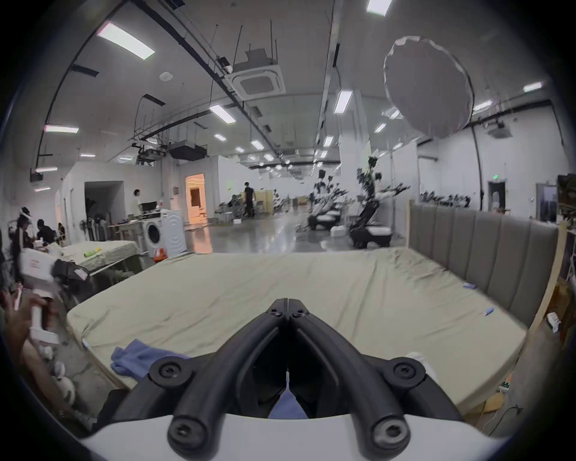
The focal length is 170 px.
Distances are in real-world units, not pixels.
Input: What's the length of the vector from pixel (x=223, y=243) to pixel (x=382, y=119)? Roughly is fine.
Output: 8.9 meters
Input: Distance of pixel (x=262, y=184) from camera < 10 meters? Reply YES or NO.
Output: YES
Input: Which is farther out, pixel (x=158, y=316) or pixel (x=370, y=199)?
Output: Pixel (x=370, y=199)
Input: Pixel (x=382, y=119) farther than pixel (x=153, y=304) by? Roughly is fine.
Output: 5.9 meters
